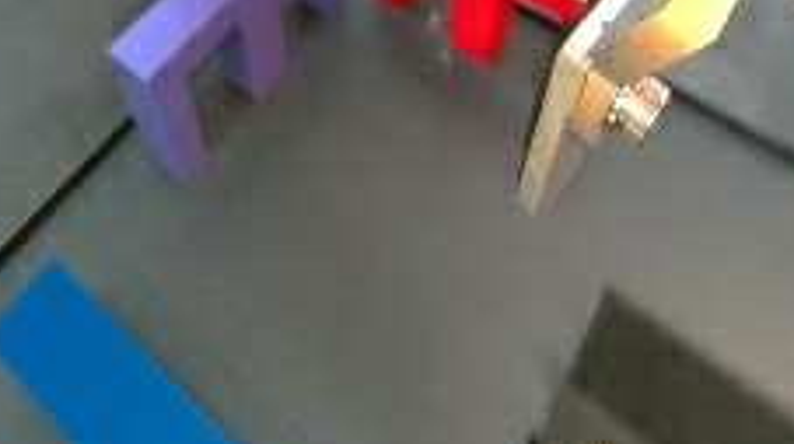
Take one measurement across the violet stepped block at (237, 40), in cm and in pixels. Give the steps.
Real span ≈ 8.7 cm
Edges: (155, 1), (284, 63)
Apparent span = √((284 − 155)² + (63 − 1)²) = 143 px
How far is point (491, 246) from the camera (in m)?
0.300
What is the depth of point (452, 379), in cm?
26.7
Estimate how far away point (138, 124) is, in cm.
31.2
